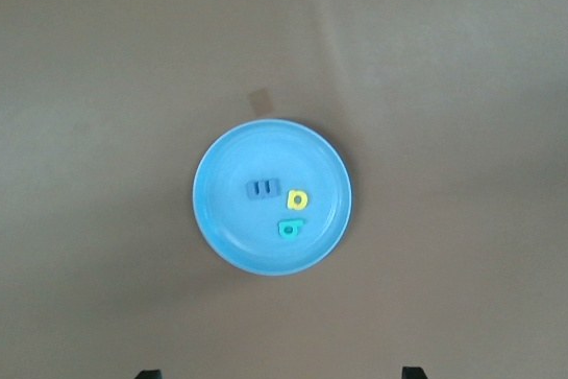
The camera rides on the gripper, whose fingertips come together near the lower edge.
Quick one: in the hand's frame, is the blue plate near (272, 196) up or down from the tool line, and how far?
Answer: Move 6.4 cm up.
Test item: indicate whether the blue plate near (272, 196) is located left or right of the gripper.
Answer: Pretty sure it's left.
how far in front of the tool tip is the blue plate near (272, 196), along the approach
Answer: 36.1 cm forward.
